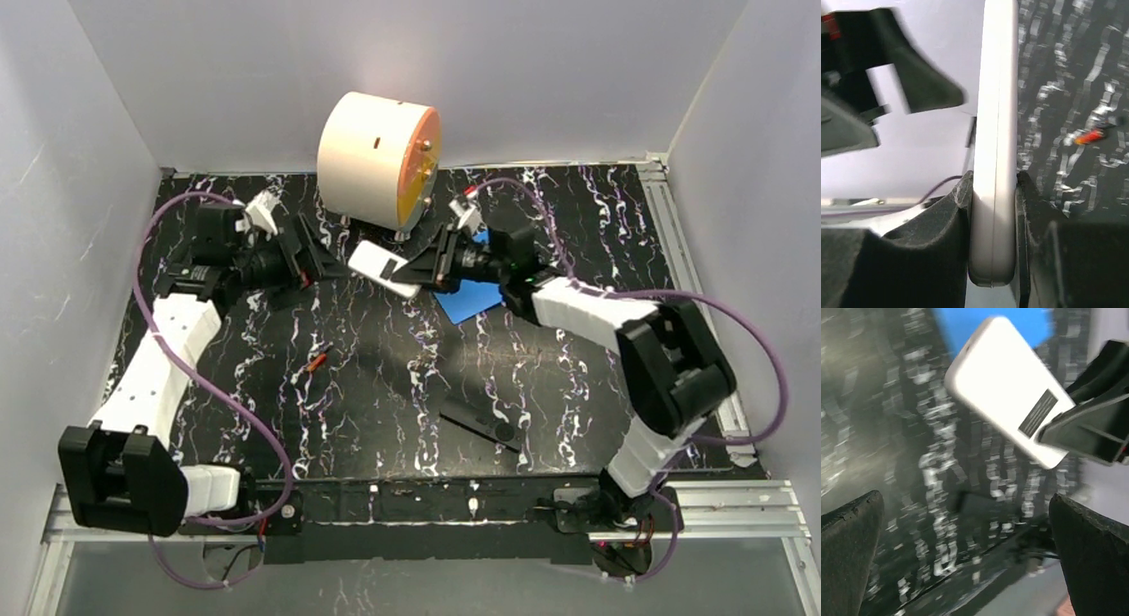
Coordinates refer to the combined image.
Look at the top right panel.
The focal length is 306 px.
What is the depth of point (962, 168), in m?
0.89
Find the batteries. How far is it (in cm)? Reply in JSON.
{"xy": [1090, 134], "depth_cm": 36.3}
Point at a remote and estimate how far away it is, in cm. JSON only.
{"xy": [995, 111], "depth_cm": 12.4}
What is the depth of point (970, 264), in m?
0.10
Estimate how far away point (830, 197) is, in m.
0.79
